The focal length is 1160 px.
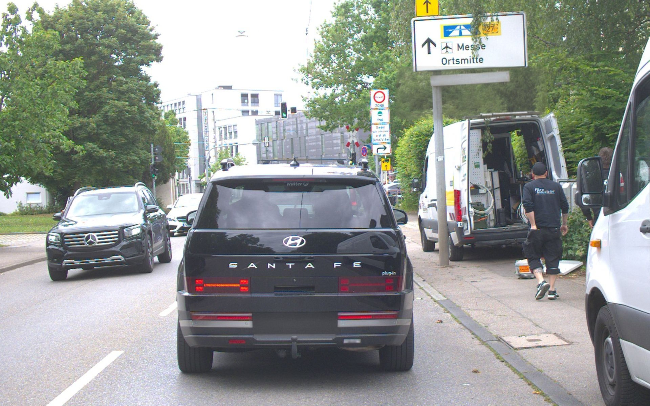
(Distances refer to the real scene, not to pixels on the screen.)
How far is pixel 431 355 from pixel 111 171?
49.7 meters

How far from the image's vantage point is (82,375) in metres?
9.36

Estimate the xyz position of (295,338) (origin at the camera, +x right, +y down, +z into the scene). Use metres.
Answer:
(-0.20, 1.00, 8.36)

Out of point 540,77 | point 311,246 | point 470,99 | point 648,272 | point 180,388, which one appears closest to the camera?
point 648,272

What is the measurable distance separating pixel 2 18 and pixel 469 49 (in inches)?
671

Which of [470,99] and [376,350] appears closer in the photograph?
[376,350]

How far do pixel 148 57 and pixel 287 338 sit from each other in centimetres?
4954

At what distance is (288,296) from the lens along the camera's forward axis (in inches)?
330

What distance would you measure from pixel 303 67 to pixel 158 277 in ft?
133

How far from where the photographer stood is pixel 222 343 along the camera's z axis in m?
8.35

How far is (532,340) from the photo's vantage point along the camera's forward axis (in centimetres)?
1103

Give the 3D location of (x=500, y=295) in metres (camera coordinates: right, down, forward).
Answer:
(2.36, 1.28, 15.39)

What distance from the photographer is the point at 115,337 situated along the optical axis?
11.8 m

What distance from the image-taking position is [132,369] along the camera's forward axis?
379 inches

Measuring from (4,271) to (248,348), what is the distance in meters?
17.6

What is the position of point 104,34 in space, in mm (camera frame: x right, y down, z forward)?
(-10627, -7948, 56498)

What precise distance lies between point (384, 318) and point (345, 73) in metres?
52.9

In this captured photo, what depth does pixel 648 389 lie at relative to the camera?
6724 mm

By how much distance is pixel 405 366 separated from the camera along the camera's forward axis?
29.9 feet

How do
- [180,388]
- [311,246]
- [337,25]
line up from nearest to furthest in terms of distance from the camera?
[311,246] < [180,388] < [337,25]

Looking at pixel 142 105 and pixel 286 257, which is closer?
pixel 286 257

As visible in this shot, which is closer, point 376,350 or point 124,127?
point 376,350

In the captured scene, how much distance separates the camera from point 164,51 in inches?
2274
